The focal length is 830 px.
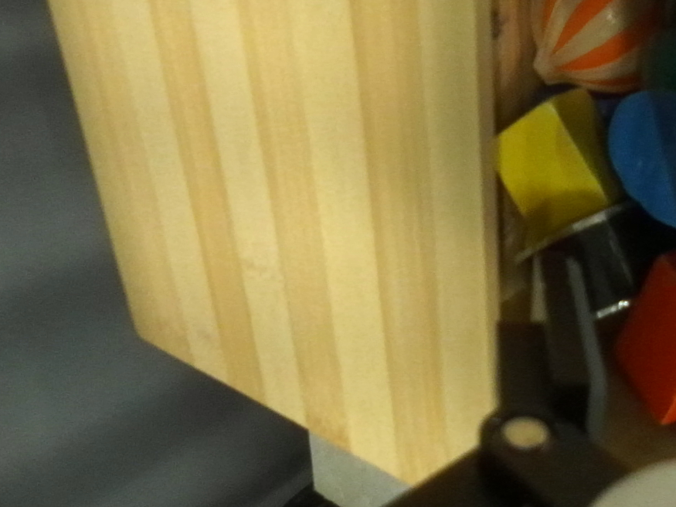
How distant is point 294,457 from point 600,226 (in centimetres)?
58.3

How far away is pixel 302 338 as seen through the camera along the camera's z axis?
26.7 centimetres

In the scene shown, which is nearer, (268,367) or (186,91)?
(186,91)

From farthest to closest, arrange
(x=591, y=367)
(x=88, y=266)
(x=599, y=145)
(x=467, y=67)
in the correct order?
(x=88, y=266) → (x=599, y=145) → (x=467, y=67) → (x=591, y=367)

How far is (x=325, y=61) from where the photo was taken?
0.211 m

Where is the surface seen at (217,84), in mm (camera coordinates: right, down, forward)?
(-34, -49, 249)

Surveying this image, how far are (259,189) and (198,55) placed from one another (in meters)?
0.042

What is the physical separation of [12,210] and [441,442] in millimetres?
376

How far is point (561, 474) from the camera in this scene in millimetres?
100

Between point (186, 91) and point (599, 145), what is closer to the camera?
point (599, 145)

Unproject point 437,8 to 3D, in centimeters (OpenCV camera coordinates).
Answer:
(2.2, -5.3, 17.9)

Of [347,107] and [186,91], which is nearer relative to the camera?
[347,107]

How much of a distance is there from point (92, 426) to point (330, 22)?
474 mm

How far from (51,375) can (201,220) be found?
0.338 meters

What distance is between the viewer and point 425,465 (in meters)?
0.243

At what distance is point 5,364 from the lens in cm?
55.4

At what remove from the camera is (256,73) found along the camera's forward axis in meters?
0.234

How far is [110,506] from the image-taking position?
2.108 feet

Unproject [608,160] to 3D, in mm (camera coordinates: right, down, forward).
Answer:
(77, -27, 230)

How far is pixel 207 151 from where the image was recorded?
0.267 meters

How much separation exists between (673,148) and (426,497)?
0.150 m

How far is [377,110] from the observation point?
0.205 metres

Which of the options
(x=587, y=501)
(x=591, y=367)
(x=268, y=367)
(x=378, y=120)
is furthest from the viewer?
(x=268, y=367)
